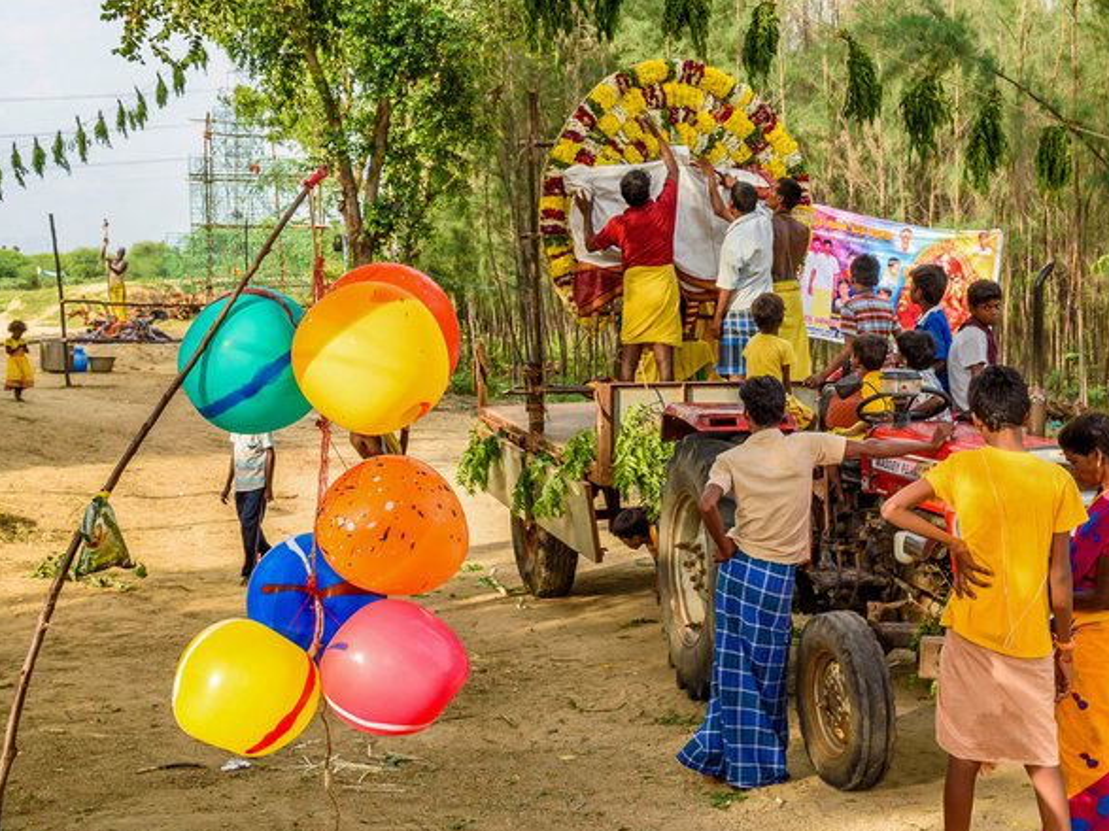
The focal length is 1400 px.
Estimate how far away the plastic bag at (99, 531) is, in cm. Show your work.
Endpoints: (103, 493), (103, 571)
Actual size ≈ 20.2 cm
Size in pixels = 571 − 493 = 78 px
Distance from the camera = focal length × actual size ÷ size in pixels = 1400 × 20.2 ÷ 78 = 362.6 cm
